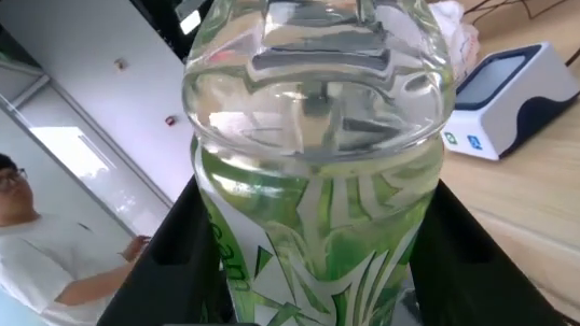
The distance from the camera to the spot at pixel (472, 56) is 61 cm.
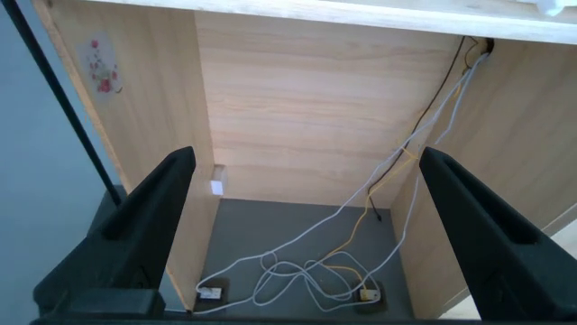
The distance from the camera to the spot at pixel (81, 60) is 38 cm.
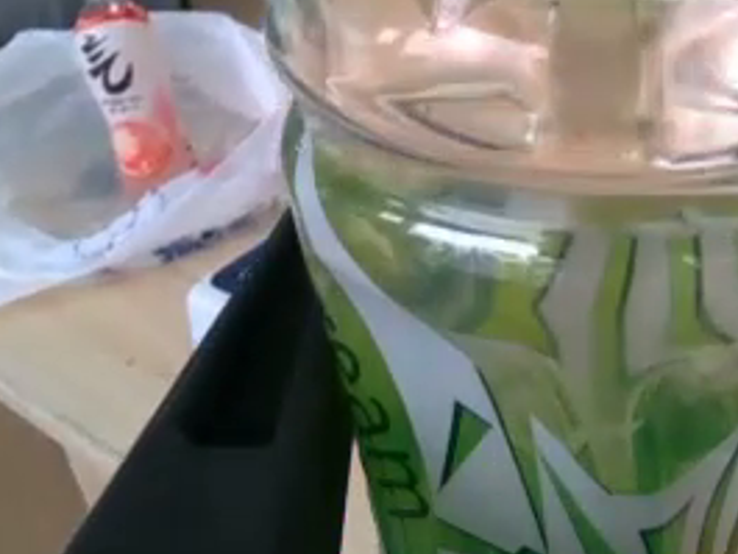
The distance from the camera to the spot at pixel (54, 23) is 111 cm.
